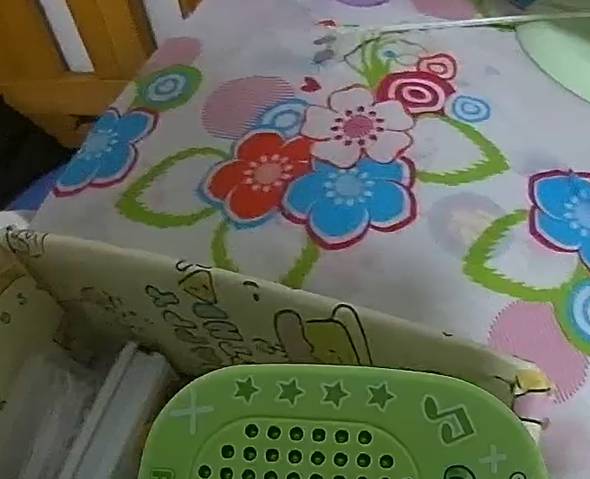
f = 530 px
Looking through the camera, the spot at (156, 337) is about 0.19 meters away.
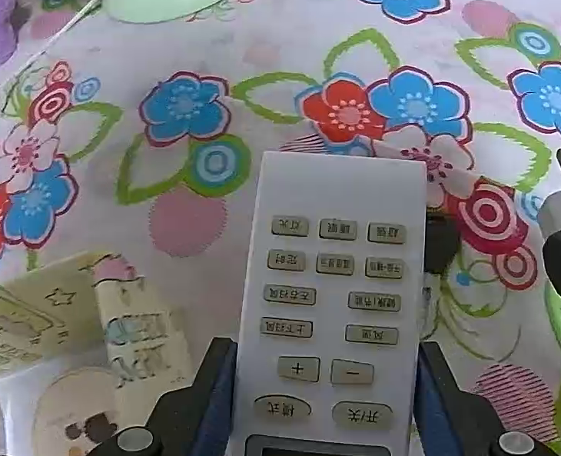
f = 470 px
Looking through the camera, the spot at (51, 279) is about 0.20 meters away.
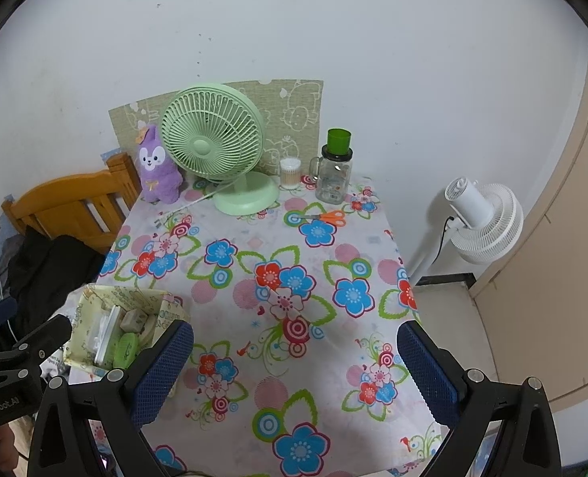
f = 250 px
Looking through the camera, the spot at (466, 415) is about 0.04 meters away.
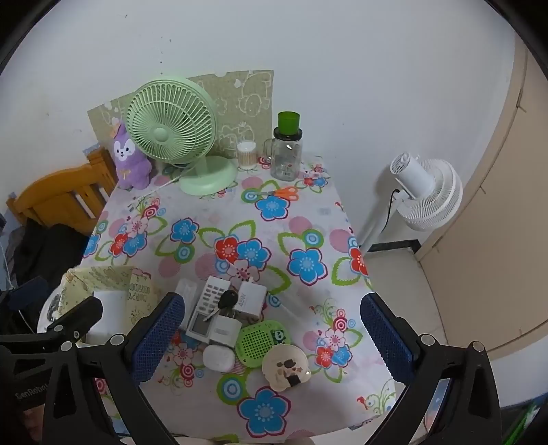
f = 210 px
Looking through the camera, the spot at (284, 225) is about 0.48 meters away.
